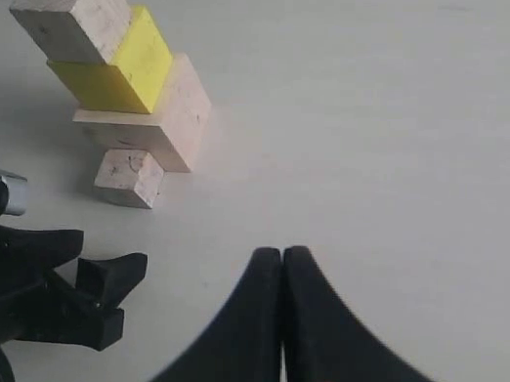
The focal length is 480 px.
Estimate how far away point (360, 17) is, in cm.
51.1
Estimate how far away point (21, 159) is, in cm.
50.2
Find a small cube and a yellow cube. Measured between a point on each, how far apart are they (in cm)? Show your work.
Small cube: at (128, 178), depth ≈ 41.6 cm
Yellow cube: at (124, 85), depth ≈ 35.8 cm
Difference in the image plane ≈ 7.4 cm
Depth difference = 41.6 - 35.8 = 5.8 cm
Total distance = √(difference in the image plane² + depth difference²) = √(7.4² + 5.8²) = 9.4 cm
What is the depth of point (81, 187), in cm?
46.8
